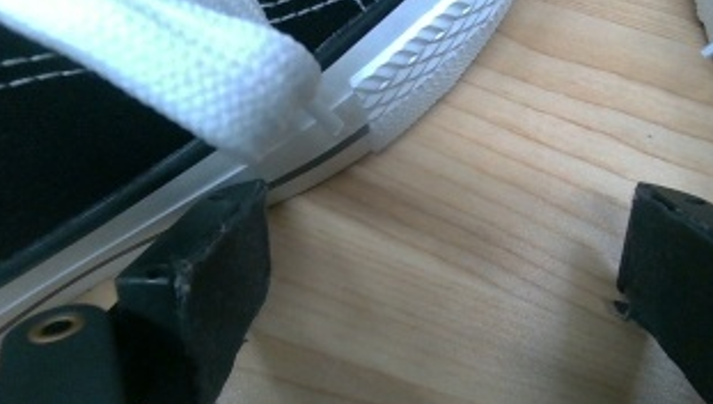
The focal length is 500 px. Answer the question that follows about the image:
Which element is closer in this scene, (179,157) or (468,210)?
(179,157)

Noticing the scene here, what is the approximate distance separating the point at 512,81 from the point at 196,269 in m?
0.096

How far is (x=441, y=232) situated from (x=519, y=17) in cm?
7.1

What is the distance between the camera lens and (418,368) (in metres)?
0.096

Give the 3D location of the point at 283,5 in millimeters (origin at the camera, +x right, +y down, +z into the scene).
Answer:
(-14, -38, 98)

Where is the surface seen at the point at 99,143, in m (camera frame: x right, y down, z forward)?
(-0.039, -0.009, 0.079)

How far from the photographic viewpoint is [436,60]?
0.371 feet

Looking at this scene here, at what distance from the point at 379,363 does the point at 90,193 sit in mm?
59

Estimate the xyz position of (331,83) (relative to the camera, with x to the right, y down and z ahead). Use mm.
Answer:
(-5, -24, 102)

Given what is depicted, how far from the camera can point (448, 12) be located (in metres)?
0.110

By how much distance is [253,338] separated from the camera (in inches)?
3.97

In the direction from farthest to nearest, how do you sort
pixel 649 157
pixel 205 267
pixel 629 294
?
1. pixel 649 157
2. pixel 629 294
3. pixel 205 267

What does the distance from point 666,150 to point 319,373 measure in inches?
3.71

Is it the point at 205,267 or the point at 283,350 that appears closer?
the point at 205,267

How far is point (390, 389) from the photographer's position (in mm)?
95

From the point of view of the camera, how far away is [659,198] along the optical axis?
0.258 feet

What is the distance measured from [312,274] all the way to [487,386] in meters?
0.041

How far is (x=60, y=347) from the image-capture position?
56 millimetres

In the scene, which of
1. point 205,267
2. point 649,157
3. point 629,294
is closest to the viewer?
point 205,267

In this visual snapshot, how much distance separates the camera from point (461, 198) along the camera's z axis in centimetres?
11.2

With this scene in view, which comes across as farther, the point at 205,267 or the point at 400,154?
the point at 400,154

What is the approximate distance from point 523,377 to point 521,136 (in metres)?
0.056

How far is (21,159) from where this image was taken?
73 mm
